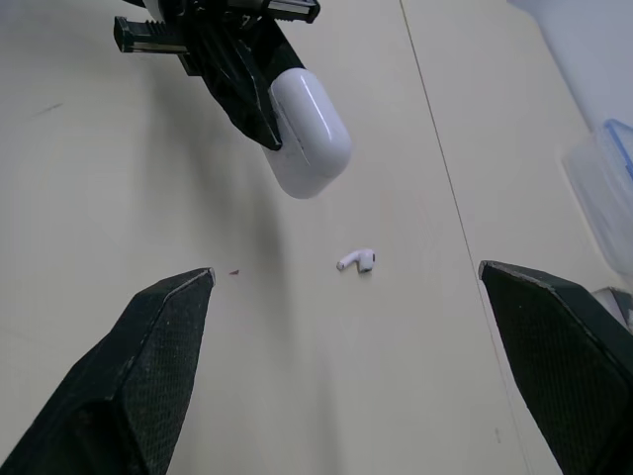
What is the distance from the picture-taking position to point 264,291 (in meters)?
0.249

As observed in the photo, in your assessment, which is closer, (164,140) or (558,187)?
(164,140)

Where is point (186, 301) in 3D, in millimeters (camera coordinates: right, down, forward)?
(-28, 13, 83)

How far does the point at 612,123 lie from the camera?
510mm

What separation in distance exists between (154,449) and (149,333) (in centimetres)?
2.0

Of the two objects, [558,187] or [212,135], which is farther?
[558,187]

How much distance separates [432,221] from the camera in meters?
0.363

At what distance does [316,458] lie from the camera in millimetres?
216

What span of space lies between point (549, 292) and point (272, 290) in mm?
195

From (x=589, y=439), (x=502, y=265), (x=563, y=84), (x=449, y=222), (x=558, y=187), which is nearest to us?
(x=589, y=439)

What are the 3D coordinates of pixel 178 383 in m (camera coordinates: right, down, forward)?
(-0.028, 0.029, 0.077)

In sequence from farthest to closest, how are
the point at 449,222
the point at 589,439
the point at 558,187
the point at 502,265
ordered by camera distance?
the point at 558,187, the point at 449,222, the point at 502,265, the point at 589,439

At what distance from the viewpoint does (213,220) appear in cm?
25.5

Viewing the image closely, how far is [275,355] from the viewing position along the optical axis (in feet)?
0.765

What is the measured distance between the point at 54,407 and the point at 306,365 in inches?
7.61

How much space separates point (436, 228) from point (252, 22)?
247 millimetres

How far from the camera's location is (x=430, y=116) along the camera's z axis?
0.447 meters

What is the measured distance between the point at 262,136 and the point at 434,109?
1.163 ft

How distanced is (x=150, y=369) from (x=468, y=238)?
358 millimetres

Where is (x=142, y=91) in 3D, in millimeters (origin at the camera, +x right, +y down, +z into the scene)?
(-125, -106, 273)

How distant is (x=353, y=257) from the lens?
29.5 cm

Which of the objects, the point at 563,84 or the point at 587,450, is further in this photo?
the point at 563,84

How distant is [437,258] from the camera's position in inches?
13.44
